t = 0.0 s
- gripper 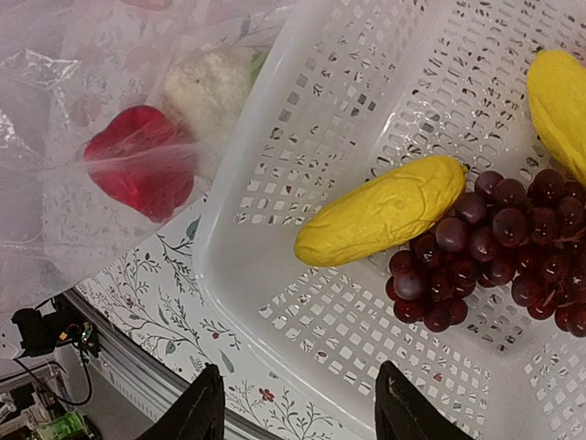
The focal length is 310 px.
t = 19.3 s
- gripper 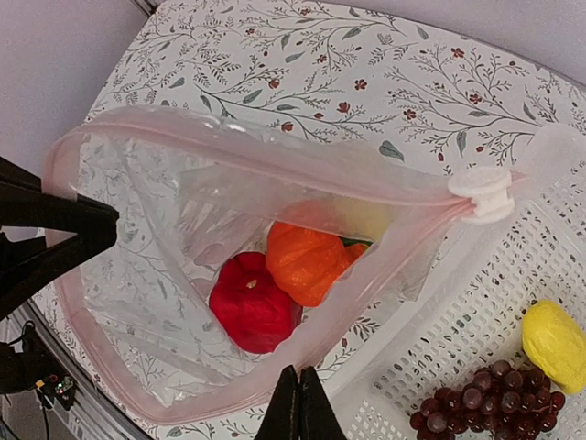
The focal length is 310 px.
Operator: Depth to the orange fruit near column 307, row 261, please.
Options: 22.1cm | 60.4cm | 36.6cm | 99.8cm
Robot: 22.1cm
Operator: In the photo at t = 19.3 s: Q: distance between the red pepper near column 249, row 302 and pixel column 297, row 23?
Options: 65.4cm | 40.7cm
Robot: 40.7cm
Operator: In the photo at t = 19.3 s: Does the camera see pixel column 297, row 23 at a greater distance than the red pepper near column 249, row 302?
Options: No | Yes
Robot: Yes
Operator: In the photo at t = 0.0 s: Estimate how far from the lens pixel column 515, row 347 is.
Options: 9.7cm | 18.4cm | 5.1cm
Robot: 18.4cm
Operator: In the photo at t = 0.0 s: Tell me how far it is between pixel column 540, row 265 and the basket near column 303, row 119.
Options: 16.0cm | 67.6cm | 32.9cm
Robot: 16.0cm
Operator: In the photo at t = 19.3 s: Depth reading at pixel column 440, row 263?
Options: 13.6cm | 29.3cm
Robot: 29.3cm
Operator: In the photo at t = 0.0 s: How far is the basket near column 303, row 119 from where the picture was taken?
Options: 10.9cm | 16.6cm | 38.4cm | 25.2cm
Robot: 16.6cm
